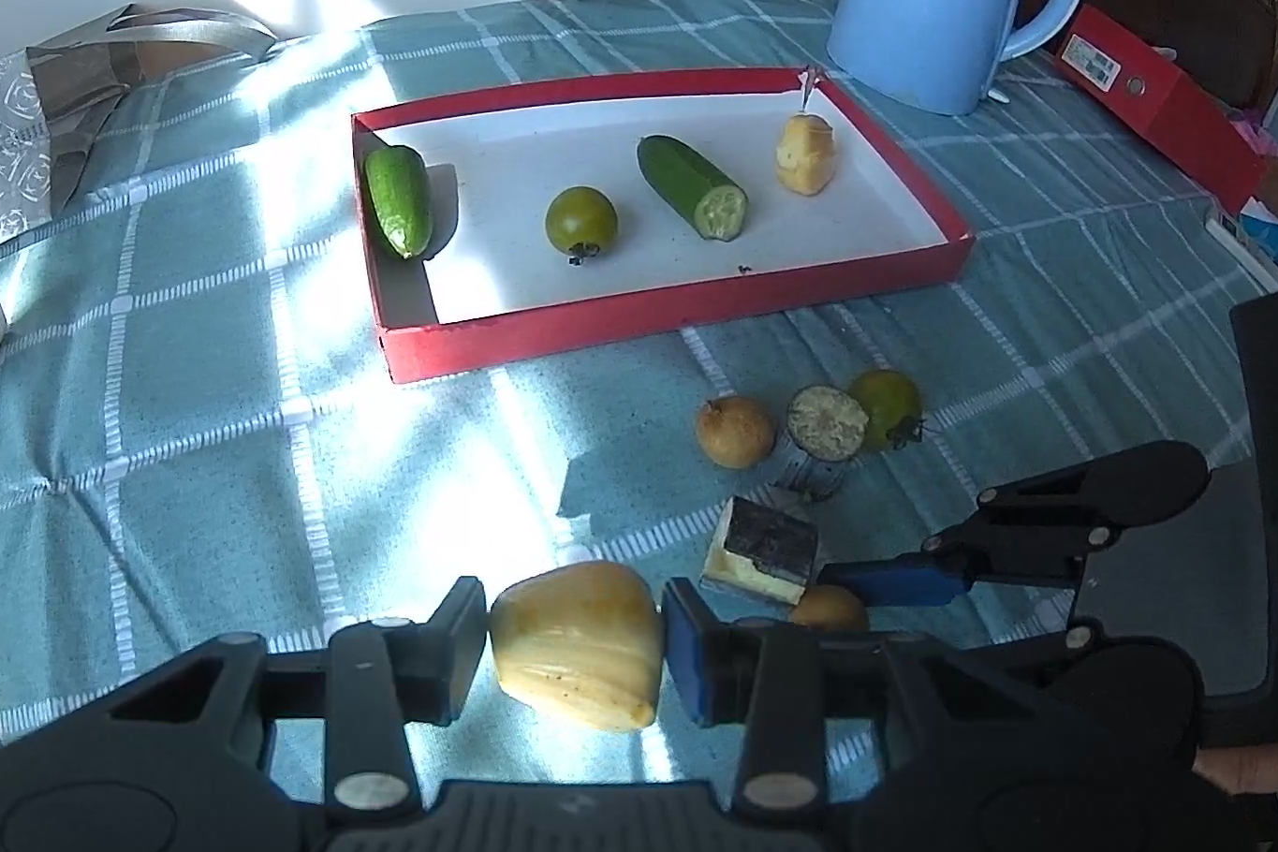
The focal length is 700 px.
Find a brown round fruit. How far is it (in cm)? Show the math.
Position in the image: (737, 433)
Endpoints: (695, 432), (774, 432)
Span in the image = 774 - 695 = 79 px
Actual span: about 3.1 cm
Distance = focal length * actual span / span in the image = 700 * 3.1 / 79 = 27.5 cm
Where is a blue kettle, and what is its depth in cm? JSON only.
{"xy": [924, 20], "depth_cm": 43.6}
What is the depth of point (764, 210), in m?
0.375
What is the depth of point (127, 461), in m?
0.261
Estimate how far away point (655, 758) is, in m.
0.211
